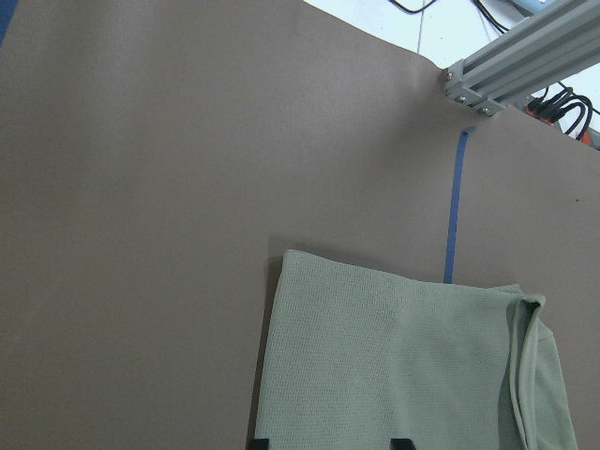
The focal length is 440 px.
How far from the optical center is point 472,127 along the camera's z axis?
18.09 inches

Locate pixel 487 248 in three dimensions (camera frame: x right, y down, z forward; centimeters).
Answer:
(19.1, 2.2, 44.4)

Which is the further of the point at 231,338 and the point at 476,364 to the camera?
the point at 476,364

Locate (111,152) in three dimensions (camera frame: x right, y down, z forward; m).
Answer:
(-0.132, -0.052, 0.304)

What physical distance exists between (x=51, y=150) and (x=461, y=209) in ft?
1.179

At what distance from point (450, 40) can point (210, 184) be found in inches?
18.37

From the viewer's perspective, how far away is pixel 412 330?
387mm

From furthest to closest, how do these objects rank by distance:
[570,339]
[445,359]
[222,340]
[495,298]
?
[570,339], [495,298], [445,359], [222,340]

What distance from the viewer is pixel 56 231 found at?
282 mm

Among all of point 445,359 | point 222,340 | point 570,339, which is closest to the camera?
point 222,340

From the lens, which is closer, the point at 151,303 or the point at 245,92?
the point at 151,303

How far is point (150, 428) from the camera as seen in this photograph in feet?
0.936

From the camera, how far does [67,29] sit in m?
0.303

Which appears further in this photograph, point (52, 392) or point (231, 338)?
point (231, 338)

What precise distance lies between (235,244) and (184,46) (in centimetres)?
15.9

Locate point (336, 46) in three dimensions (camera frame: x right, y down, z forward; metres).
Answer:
(0.033, -0.166, 0.400)

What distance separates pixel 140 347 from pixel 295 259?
130 millimetres

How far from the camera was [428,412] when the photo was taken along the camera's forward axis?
0.381 meters

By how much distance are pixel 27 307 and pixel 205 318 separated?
0.364 feet

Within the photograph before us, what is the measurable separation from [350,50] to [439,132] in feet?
0.396

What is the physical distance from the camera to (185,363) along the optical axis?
301mm

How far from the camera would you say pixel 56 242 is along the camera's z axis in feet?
0.921

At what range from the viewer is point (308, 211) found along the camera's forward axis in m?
0.362
